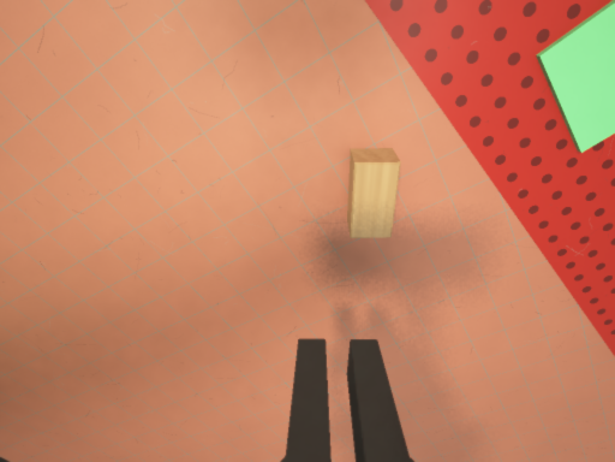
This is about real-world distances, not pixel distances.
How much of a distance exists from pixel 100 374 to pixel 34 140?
0.593ft

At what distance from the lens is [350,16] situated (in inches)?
5.49

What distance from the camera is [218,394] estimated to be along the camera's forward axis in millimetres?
273

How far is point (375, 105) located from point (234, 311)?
0.15 m

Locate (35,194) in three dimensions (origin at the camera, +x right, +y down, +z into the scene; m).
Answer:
(-0.144, -0.019, 0.183)

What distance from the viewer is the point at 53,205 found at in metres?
0.19

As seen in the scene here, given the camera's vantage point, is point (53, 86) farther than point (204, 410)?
No

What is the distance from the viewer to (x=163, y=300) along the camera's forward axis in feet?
0.73

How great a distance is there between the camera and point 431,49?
0.14m

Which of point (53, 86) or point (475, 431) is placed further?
point (475, 431)

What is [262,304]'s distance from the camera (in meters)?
0.22

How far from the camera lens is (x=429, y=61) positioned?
0.15 meters

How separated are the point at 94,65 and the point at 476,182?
186 mm

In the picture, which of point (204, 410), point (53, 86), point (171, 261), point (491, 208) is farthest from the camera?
point (204, 410)

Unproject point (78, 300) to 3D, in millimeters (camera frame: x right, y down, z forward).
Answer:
(-147, 44, 222)

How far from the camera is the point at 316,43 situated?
0.14 meters

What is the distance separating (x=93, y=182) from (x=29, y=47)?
0.203 ft

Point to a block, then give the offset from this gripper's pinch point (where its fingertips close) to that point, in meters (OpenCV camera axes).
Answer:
(372, 191), offset (0.019, -0.062, 0.035)
